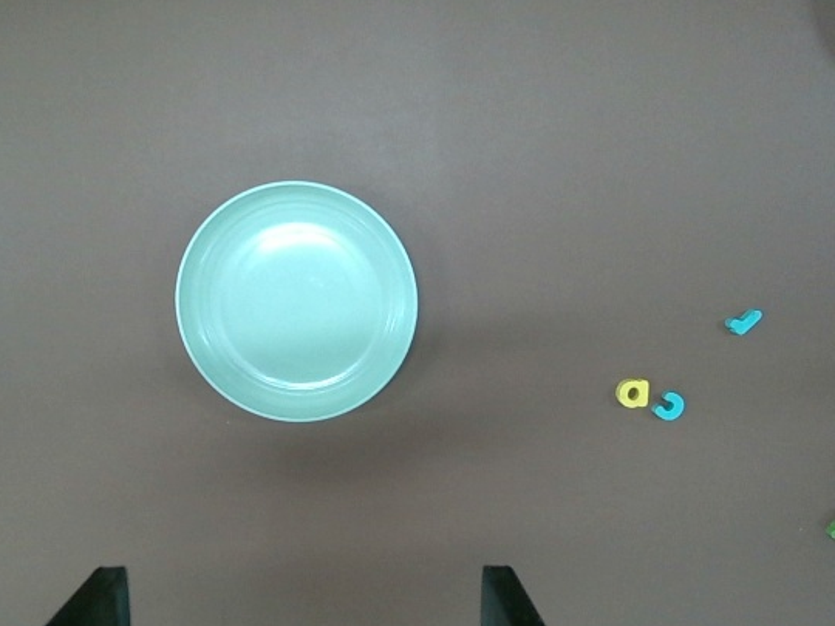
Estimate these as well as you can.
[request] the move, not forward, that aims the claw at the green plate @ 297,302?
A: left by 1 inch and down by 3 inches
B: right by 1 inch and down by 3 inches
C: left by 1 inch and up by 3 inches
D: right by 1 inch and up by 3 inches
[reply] C
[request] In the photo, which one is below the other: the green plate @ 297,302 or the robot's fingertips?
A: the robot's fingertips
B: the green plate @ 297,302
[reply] A
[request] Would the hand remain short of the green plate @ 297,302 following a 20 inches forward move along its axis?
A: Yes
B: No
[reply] B
